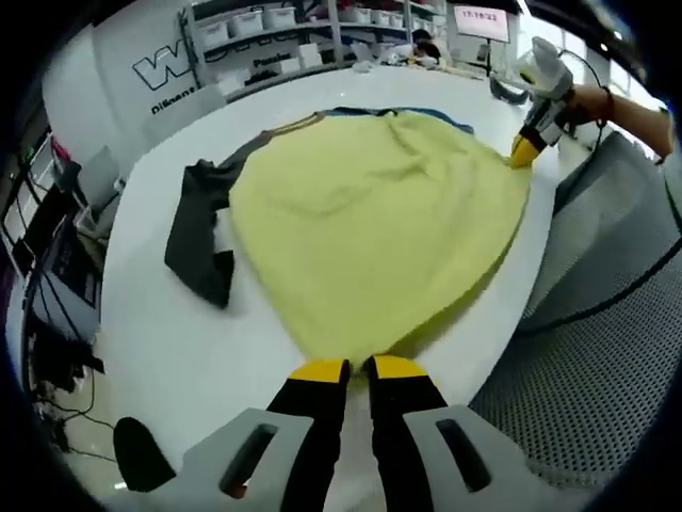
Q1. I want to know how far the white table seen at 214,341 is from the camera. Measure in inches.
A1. 5.8

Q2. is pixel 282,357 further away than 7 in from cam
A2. Nope

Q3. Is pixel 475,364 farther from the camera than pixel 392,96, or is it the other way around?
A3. pixel 392,96

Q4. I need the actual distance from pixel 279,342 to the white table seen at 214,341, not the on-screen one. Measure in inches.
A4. 2.2

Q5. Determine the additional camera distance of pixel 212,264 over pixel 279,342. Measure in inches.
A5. 1.0

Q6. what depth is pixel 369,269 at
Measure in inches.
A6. 6.6

